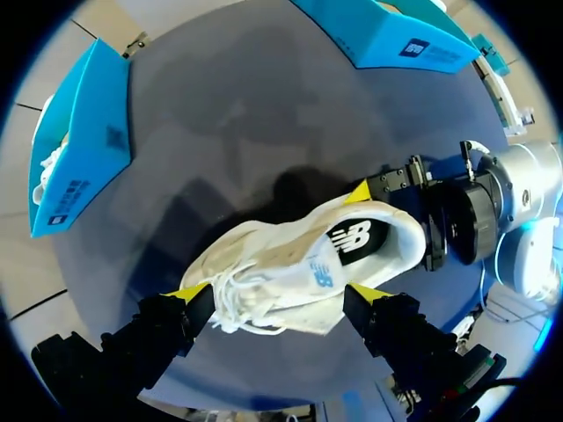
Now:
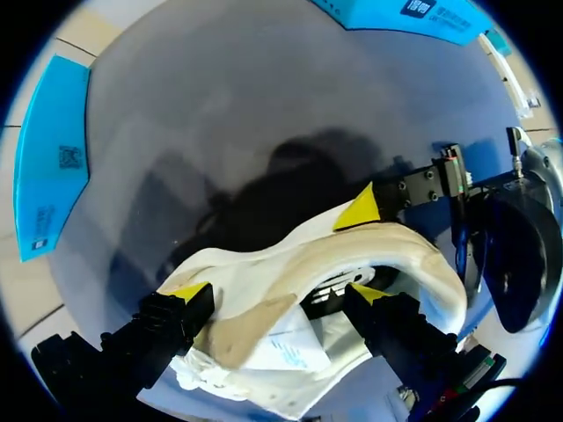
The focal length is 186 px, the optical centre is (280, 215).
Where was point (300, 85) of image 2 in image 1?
[319, 111]
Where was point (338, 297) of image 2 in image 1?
[343, 256]
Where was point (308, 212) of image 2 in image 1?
[321, 199]
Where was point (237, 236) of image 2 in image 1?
[270, 214]
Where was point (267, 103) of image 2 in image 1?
[297, 121]
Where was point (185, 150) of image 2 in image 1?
[233, 148]
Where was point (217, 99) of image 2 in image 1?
[260, 114]
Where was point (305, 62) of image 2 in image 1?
[324, 93]
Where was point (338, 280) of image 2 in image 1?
[343, 241]
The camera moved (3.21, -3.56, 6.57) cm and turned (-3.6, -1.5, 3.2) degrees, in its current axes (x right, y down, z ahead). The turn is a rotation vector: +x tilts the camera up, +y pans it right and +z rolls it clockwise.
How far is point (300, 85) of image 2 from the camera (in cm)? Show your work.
Same point in image 1: (319, 111)
Lens distortion: too large to triangulate
Depth: about 14.6 cm
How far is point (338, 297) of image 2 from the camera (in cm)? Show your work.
Same point in image 1: (343, 256)
Lens distortion: too large to triangulate
Depth: about 13.1 cm
